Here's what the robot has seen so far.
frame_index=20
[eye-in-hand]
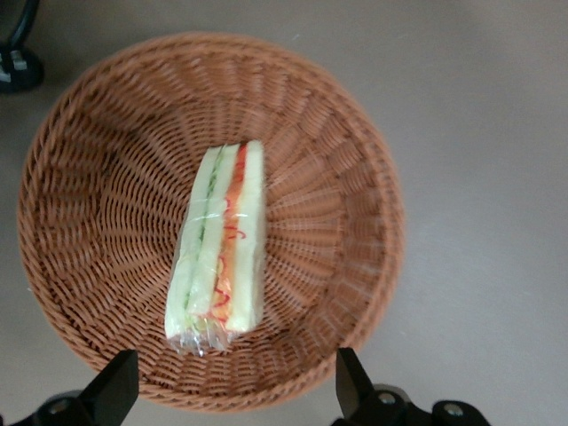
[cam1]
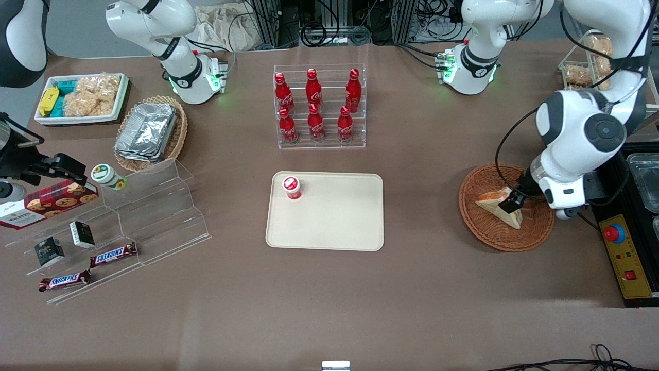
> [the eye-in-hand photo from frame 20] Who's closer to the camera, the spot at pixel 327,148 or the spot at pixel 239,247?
the spot at pixel 239,247
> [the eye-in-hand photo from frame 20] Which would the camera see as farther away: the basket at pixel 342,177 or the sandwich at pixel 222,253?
the basket
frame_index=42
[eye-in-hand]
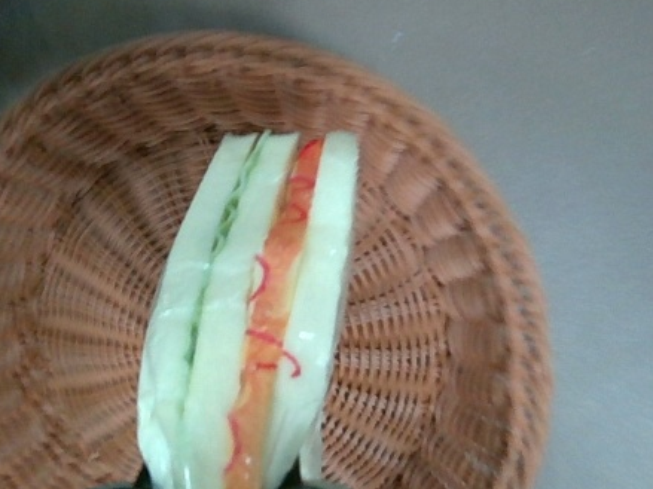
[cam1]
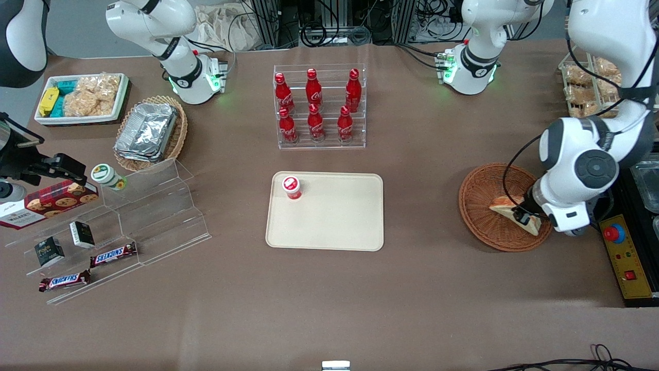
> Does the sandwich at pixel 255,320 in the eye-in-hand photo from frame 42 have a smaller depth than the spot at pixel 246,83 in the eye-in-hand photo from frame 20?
yes
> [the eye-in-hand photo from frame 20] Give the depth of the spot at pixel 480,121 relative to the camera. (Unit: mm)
302 mm
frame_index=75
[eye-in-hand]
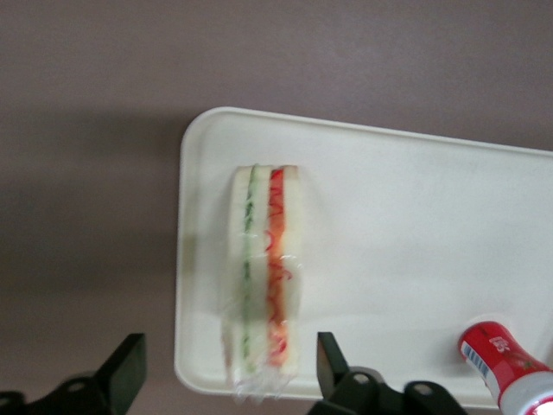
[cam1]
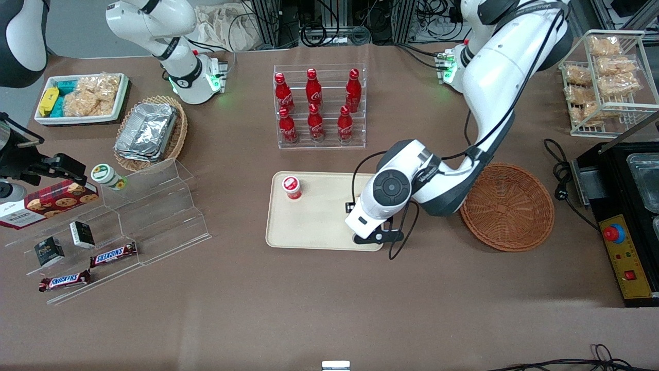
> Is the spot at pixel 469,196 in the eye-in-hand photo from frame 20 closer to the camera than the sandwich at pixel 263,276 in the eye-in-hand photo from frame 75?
no
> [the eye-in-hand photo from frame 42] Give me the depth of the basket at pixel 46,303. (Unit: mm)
289 mm
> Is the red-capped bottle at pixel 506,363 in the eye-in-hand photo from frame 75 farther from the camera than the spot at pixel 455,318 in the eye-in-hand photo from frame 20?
no
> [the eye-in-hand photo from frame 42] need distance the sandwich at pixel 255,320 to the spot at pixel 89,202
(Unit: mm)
191 mm
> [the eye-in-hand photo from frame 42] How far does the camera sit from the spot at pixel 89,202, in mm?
287 mm
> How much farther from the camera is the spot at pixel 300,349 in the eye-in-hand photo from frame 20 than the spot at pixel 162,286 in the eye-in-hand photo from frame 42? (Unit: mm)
152 mm
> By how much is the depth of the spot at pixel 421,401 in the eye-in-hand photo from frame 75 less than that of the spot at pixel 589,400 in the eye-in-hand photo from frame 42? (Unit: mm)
198 mm
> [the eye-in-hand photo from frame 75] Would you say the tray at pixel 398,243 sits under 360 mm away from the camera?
yes
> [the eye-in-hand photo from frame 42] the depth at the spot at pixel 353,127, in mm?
262 mm
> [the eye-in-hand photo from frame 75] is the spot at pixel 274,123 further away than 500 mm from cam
no
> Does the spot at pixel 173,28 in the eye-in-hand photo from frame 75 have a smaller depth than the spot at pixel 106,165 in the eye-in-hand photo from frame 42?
yes
